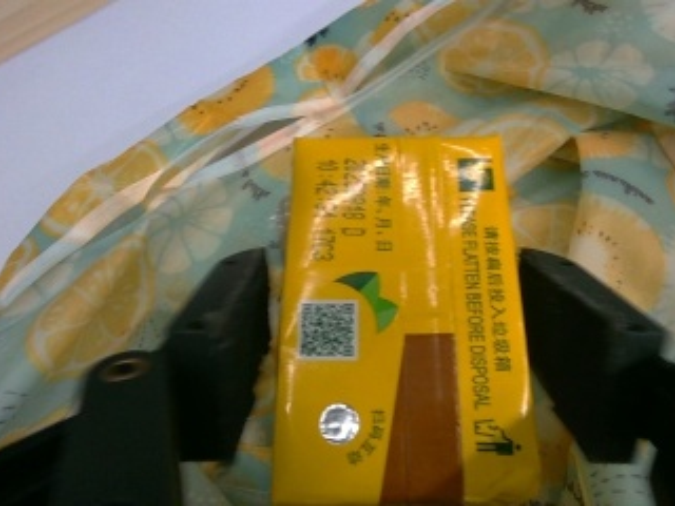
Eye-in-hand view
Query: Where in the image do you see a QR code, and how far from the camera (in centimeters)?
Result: column 330, row 329, 8 centimeters
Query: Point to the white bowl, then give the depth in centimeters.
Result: Not visible.
